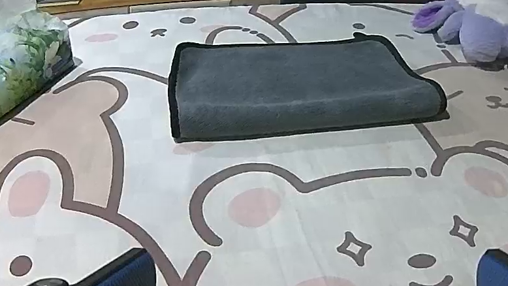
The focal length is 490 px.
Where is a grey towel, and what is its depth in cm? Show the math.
Position in the image: (236, 91)
Opposite edges: (169, 93), (429, 79)
Apparent size = √((429 − 169)² + (93 − 79)²) = 260 px
True size ≈ 30.2 cm
Depth = focal length × true size / apparent size = 490 × 30.2 / 260 = 56.9 cm
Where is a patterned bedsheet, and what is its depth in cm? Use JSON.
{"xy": [311, 260], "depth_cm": 37.1}
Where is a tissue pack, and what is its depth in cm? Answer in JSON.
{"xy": [10, 47], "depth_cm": 46.7}
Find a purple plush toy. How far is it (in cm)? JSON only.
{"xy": [486, 12], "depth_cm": 68.1}
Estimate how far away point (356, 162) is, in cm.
47.6
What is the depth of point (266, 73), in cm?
58.0
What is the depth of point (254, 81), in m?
0.561
